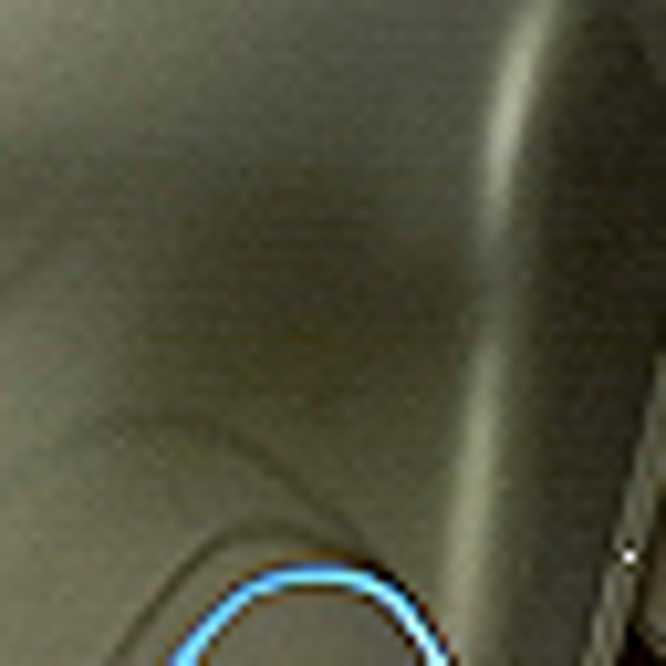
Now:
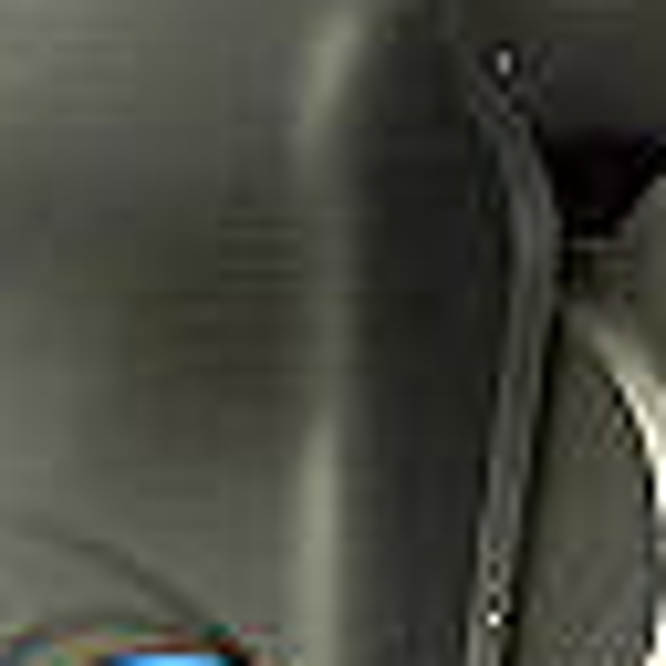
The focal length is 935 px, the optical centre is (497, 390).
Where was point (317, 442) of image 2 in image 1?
[481, 392]
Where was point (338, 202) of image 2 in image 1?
[523, 161]
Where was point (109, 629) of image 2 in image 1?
[285, 538]
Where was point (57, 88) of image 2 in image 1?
[295, 38]
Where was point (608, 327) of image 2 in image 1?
out of view
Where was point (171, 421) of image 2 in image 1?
[358, 353]
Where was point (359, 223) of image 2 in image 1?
[540, 182]
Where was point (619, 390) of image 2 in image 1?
out of view
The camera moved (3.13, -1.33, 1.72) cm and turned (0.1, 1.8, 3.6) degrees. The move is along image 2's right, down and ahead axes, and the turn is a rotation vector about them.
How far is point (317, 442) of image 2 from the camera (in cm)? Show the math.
Match in image 1: (481, 392)
Lens distortion: small
With the camera's turn undone = (481, 392) rotated by (-0.1, -1.8, -3.6) degrees = (452, 396)
Shift in x = 452 − 317 = 135 px
Pixels from centre = 452 − 497 = -45 px
Depth = (focal length × move right − pixels from centre × move ahead) ÷ shift = (935 × 3.13 − (-45) × 1.72) ÷ 135 = (2926.55 − (-77.4)) ÷ 135 = 3003.95 ÷ 135 = 22.3 cm
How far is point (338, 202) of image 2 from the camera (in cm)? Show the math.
Match in image 1: (523, 161)
Lens distortion: small
With the camera's turn undone = (523, 161) rotated by (-0.1, -1.8, -3.6) degrees = (479, 163)
Shift in x = 479 − 338 = 141 px
Pixels from centre = 479 − 497 = -18 px
Depth = (focal length × move right − pixels from centre × move ahead) ÷ shift = (935 × 3.13 − (-18) × 1.72) ÷ 141 = (2926.55 − (-30.96)) ÷ 141 = 2957.51 ÷ 141 = 21.0 cm
